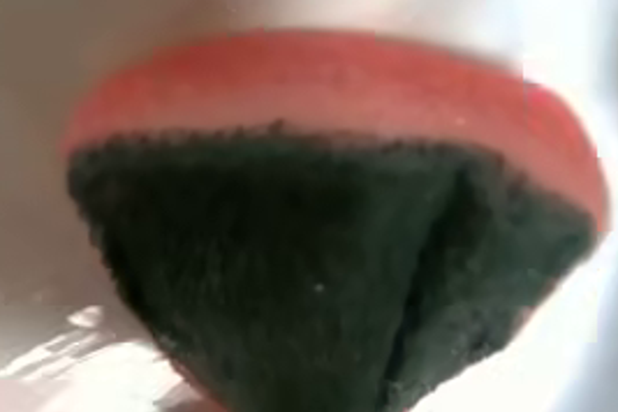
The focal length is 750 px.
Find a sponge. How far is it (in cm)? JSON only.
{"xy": [339, 188], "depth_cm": 6.9}
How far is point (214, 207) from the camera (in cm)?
6.9
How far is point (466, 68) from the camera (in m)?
0.089
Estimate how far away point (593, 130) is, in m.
0.098
